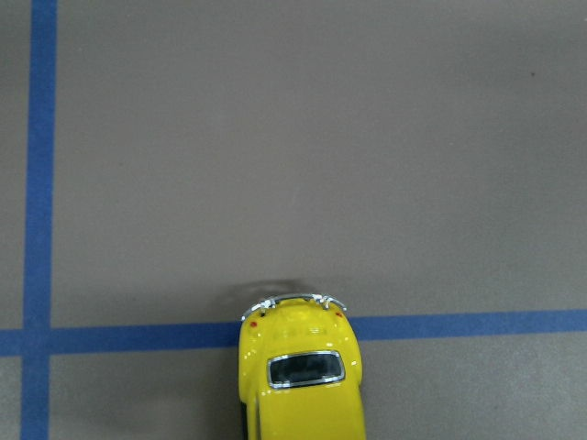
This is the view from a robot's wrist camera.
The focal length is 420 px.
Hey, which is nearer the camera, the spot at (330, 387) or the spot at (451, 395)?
spot at (330, 387)

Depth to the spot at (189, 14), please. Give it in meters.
0.18

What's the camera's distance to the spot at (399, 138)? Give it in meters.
0.19

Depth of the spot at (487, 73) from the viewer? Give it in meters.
0.20

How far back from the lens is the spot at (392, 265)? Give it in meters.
0.19

